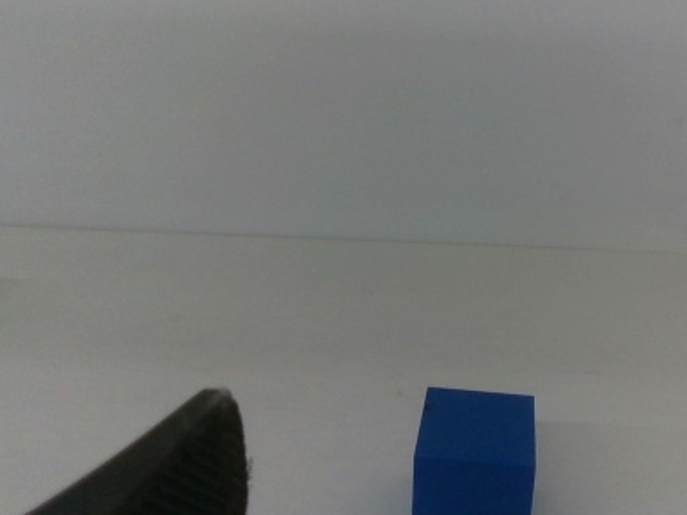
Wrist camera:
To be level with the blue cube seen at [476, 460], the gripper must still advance 17.1 cm.
